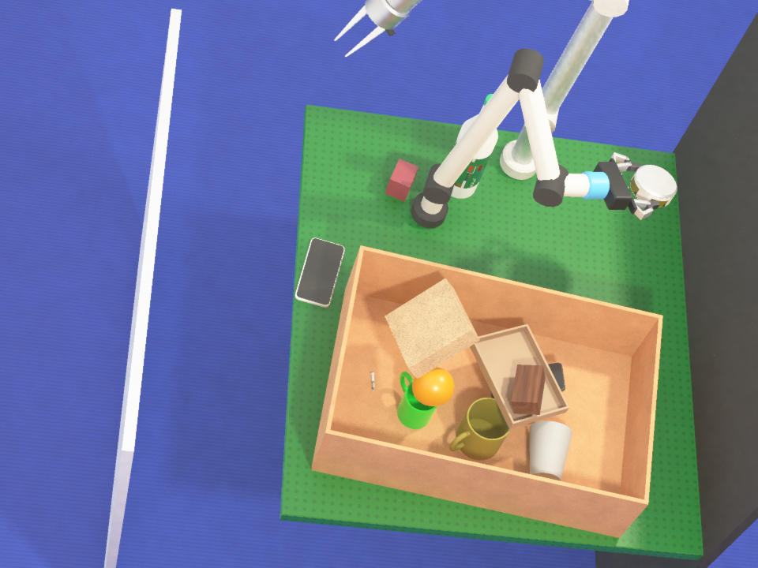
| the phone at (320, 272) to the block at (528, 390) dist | 50 cm |
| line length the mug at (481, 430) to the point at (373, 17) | 82 cm |
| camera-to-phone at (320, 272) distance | 338 cm |
